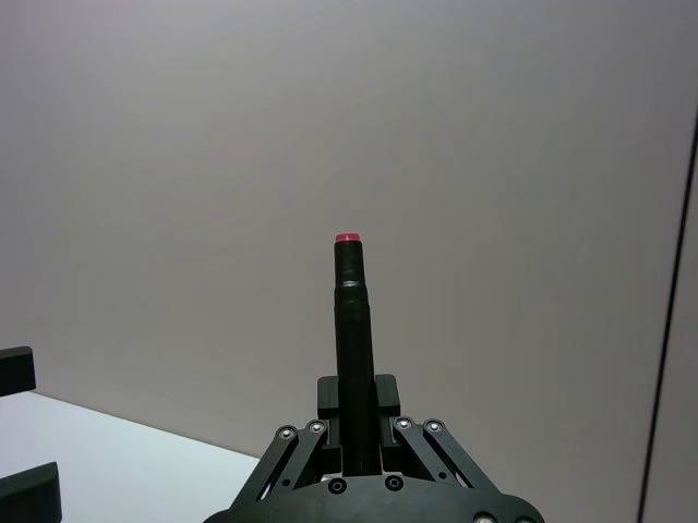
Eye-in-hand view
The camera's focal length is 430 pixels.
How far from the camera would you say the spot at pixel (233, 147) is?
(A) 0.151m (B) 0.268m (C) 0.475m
(C)
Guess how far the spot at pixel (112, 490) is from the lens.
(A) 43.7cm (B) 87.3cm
(A)
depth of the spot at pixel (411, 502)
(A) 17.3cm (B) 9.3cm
(B)
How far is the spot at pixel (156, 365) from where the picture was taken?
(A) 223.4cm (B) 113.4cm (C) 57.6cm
(C)
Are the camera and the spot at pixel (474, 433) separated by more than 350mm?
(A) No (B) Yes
(B)
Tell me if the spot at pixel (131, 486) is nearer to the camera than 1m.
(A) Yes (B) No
(A)
